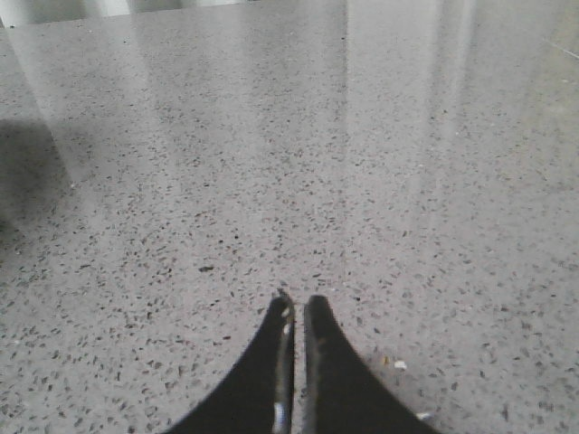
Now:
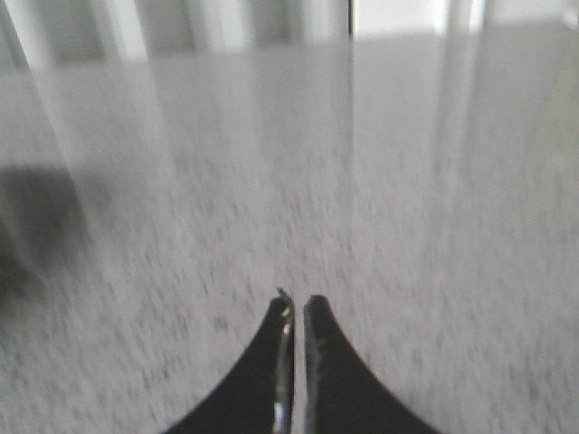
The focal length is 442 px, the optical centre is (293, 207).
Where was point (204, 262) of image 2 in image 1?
[190, 212]
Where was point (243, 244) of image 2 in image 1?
[231, 194]
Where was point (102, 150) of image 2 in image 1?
[84, 104]
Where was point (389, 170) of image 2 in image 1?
[383, 121]
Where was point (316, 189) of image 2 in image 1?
[307, 140]
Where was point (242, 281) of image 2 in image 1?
[230, 230]
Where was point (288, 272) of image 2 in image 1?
[277, 220]
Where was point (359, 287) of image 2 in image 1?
[351, 233]
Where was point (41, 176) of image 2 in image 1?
[19, 130]
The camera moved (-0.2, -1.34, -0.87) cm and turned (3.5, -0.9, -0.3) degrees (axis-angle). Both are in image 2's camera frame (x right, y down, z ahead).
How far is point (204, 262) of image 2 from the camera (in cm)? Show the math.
Match in image 1: (190, 212)
Lens distortion: small
Corrected for the turn = (190, 212) rotated by (-3.5, 0.9, 0.3) degrees = (197, 238)
Shift in y = 238 - 262 = -24 px
Pixels from centre = 238 - 207 = 31 px
Depth = (focal length × move down - pixels from centre × move ahead) / shift = (442 × (-1.34) - 31 × (-0.87)) / (-24) = (-592.28 - (-26.97)) / (-24) = -565.31 / (-24) = 23.6 cm
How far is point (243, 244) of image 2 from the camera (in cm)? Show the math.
Match in image 1: (231, 194)
Lens distortion: small
Corrected for the turn = (231, 194) rotated by (-3.5, 0.9, 0.3) degrees = (238, 221)
Shift in y = 221 - 244 = -23 px
Pixels from centre = 221 - 207 = 14 px
Depth = (focal length × move down - pixels from centre × move ahead) / shift = (442 × (-1.34) - 14 × (-0.87)) / (-23) = (-592.28 - (-12.18)) / (-23) = -580.1 / (-23) = 25.2 cm
